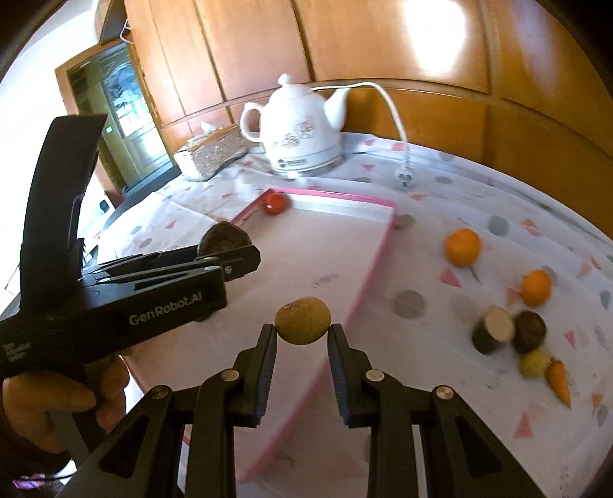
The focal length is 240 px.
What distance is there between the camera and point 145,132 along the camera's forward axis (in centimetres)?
267.8

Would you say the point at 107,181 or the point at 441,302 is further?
the point at 107,181

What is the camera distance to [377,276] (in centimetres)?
21.8

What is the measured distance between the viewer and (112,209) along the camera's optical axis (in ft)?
4.910

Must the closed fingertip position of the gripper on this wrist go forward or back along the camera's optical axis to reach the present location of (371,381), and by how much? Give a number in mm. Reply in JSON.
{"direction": "back", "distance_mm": 56}

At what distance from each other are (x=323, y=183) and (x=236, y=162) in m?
0.326

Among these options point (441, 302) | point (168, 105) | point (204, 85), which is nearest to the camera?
point (441, 302)

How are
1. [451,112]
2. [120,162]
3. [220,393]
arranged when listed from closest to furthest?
1. [220,393]
2. [451,112]
3. [120,162]

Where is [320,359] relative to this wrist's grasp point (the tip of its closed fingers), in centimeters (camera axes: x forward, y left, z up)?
(4.5, -1.4, -3.5)

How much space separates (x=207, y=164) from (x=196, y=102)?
18.93 inches

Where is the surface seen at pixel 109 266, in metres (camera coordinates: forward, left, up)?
(0.127, 0.135, 0.001)

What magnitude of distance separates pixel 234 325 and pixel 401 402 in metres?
0.178

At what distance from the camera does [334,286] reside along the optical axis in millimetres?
221

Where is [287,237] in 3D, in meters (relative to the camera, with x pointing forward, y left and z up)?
(0.286, 0.017, 0.036)

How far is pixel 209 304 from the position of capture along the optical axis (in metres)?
0.096

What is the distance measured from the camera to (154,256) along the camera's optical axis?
156 mm

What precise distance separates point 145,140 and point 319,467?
13.749 ft

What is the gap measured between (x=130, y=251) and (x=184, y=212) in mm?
138

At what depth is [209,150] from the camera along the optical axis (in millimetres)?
506

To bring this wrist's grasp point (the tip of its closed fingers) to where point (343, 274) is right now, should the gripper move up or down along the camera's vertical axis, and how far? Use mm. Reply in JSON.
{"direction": "up", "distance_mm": 30}

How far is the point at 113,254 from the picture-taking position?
393 mm

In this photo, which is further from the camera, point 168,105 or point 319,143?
point 168,105

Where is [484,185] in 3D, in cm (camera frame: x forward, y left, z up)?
(28.5, -30.2, 13.3)

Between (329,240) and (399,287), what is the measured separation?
97mm

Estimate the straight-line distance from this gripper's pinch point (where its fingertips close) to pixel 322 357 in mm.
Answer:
59

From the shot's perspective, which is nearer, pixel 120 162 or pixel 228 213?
pixel 228 213

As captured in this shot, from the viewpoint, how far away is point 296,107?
32.7cm
